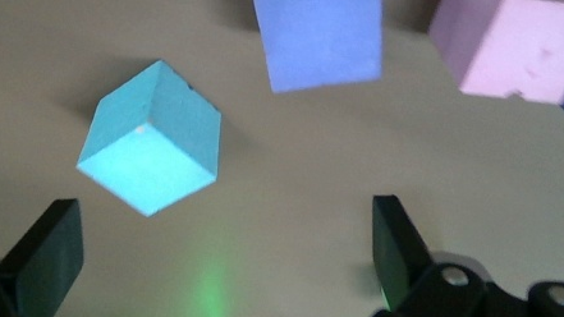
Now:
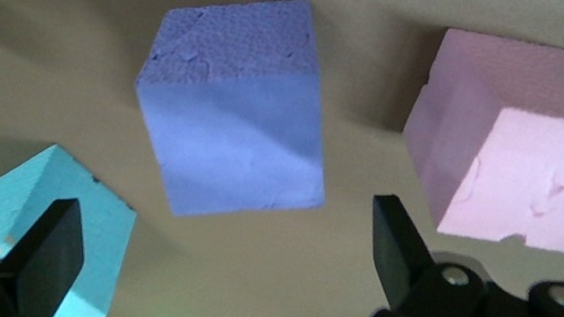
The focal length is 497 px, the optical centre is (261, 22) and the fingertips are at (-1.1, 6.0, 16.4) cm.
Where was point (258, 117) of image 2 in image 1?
[337, 12]
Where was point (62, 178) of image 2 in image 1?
[169, 83]
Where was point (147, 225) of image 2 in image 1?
[229, 122]
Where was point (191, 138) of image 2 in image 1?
[289, 31]
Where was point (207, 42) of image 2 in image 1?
out of view
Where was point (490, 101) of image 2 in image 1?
out of view
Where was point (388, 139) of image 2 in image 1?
[417, 38]
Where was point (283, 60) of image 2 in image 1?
out of view
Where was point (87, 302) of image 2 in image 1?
[202, 166]
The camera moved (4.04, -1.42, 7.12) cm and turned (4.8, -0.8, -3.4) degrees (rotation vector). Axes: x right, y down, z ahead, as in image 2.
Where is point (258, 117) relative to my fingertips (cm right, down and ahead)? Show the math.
Same point in image 1: (337, 12)
Lens distortion: small
Corrected for the turn = (337, 12) rotated by (-4.8, 0.8, 3.4) degrees = (344, 58)
Shift in x = 344 − 258 = 86 px
Pixels from centre = 344 − 261 = 83 px
Depth = (focal length × move right − pixels from centre × move ahead) ÷ shift = (497 × 4.04 − 83 × 7.12) ÷ 86 = (2007.88 − 590.96) ÷ 86 = 1416.92 ÷ 86 = 16.5 cm
Right of the camera = (x − centre x) × depth ÷ focal length = (258 − 261) × 16.5 ÷ 497 = -0.1 cm
Down from the camera = (y − centre y) × depth ÷ focal length = (117 − 22) × 16.5 ÷ 497 = 3.2 cm
Offset = (right, down, depth) − fingertips = (-0.1, 3.2, 16.5) − (-1.1, 6.0, 16.4) = (1.0, -2.8, 0.1) cm
Between the fingers? no
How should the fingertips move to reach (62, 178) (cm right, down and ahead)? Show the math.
Same point in image 1: (169, 83)
Lens distortion: small
Corrected for the turn = (169, 83) rotated by (-4.8, 0.8, 3.4) degrees = (170, 120)
Shift in x = 170 − 62 = 108 px
Pixels from centre = 170 − 261 = -91 px
Depth = (focal length × move right − pixels from centre × move ahead) ÷ shift = (497 × 4.04 − (-91) × 7.12) ÷ 108 = (2007.88 − (-647.92)) ÷ 108 = 2655.8 ÷ 108 = 24.6 cm
Right of the camera ≈ -10.0 cm
Down from the camera ≈ 7.8 cm
Offset = (right, down, depth) − fingertips = (-10.0, 7.8, 24.6) − (-1.1, 6.0, 16.4) = (-8.9, 1.8, 8.2) cm
Between the fingers? no
